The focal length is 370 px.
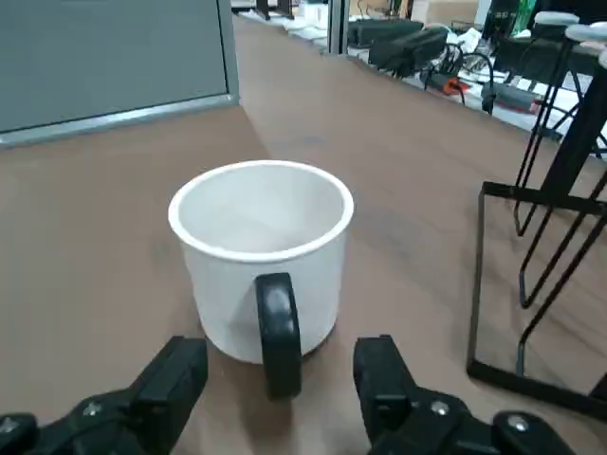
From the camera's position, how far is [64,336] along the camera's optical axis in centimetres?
22.5

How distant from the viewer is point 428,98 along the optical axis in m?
0.643

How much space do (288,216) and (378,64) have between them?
0.729 meters

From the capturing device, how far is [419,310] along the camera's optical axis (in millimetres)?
246

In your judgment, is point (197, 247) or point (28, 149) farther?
point (28, 149)

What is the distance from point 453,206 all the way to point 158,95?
438 millimetres

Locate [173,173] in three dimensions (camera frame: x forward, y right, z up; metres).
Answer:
(0.401, -0.146, 0.063)

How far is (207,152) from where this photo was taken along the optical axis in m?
0.449

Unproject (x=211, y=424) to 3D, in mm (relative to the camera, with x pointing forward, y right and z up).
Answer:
(183, -47, -97)

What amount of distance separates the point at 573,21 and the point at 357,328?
0.247 meters

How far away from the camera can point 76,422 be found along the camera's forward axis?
0.091 meters

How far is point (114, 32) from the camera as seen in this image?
0.467m

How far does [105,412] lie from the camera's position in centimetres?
9.4

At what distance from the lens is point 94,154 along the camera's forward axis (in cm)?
43.8

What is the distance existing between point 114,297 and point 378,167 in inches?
11.73

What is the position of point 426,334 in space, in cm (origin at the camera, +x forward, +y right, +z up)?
(22.9, 7.5, -6.4)

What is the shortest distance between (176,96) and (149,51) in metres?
0.069

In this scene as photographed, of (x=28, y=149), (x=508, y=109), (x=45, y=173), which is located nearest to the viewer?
(x=45, y=173)

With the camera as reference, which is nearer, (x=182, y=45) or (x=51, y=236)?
(x=51, y=236)

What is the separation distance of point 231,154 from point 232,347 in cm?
29.8

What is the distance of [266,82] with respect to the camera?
2.352 feet

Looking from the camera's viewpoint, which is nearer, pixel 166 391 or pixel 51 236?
pixel 166 391

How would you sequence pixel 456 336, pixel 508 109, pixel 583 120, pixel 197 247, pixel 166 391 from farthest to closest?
pixel 508 109, pixel 583 120, pixel 456 336, pixel 197 247, pixel 166 391
